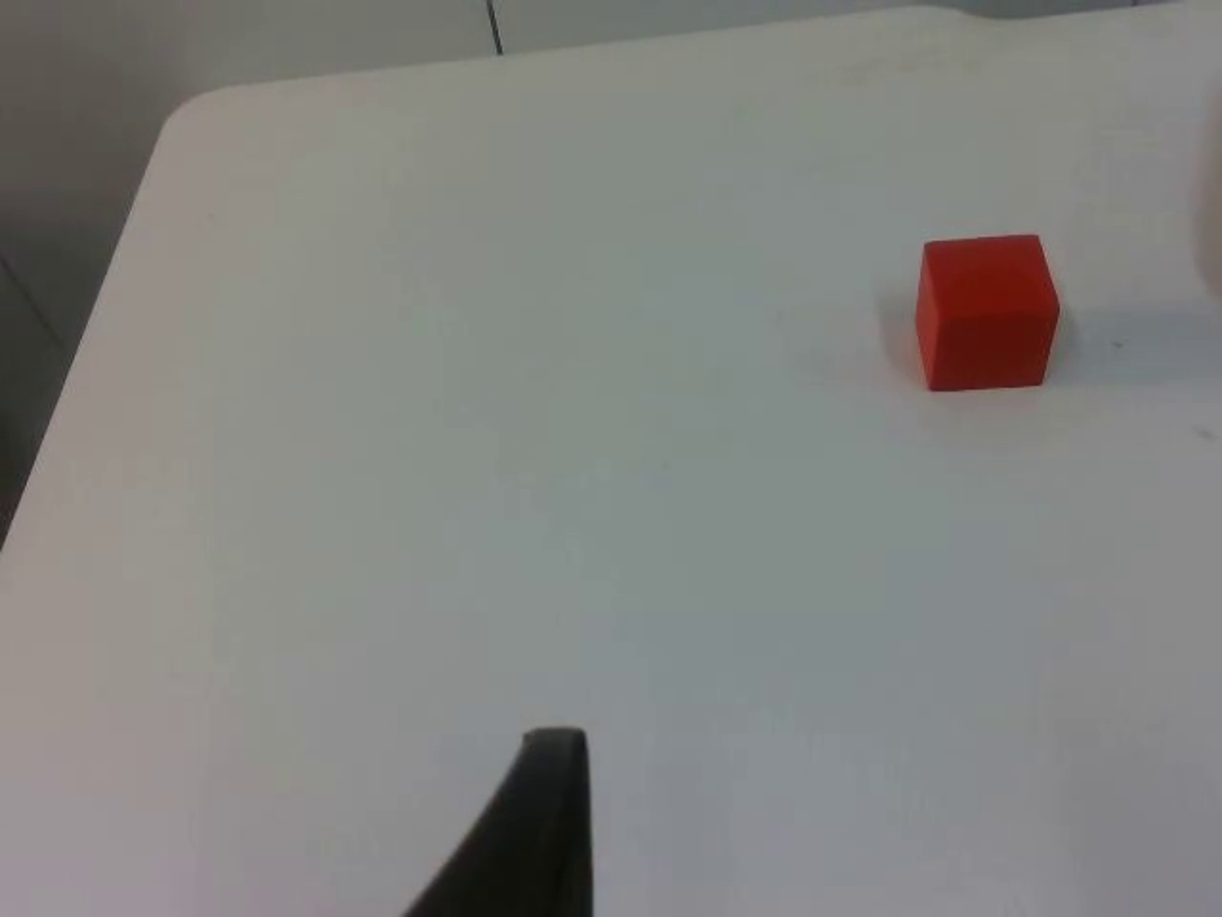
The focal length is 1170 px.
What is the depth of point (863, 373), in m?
0.545
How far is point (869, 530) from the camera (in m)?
0.486
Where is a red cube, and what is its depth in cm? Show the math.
Position in the image: (986, 306)
Opposite edges: (984, 239), (991, 386)
Apparent size = √((991 - 984)² + (386 - 239)²) = 147 px
Actual size ≈ 6.5 cm
Depth = focal length · actual size / apparent size = 1170 · 6.5 / 147 = 51.7 cm
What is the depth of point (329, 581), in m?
0.497
